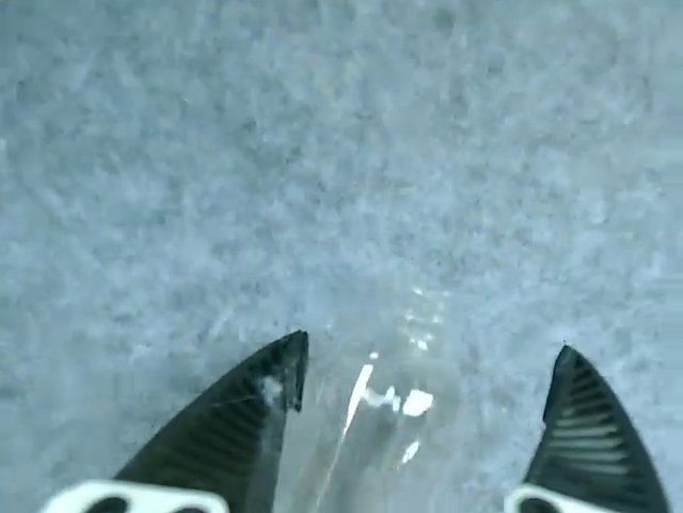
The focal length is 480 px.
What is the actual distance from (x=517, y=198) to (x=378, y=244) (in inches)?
1.60

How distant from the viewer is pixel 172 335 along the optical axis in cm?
13.4

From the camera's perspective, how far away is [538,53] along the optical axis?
0.13 meters

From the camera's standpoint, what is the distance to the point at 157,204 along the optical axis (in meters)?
0.13

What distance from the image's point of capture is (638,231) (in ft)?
0.46

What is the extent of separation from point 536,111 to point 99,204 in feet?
0.39

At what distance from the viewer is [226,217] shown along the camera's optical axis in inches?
5.07

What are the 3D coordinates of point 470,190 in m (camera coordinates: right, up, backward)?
(0.032, 0.018, -0.133)

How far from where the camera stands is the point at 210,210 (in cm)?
12.8

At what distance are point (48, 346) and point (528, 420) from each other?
5.51 inches

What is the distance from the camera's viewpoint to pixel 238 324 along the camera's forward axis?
13.5 centimetres

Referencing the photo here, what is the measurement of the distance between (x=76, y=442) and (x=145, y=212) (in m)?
0.07

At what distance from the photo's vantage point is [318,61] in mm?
124

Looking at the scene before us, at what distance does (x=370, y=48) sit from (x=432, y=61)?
0.02 meters

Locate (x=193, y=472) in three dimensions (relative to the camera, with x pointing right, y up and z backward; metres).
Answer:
(-0.026, -0.036, -0.080)

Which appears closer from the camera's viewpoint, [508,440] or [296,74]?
[296,74]

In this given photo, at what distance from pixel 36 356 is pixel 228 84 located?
90 millimetres

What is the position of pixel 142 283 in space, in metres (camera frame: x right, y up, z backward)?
(-0.057, -0.007, -0.131)

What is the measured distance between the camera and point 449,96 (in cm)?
12.8

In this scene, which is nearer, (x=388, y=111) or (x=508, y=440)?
(x=388, y=111)
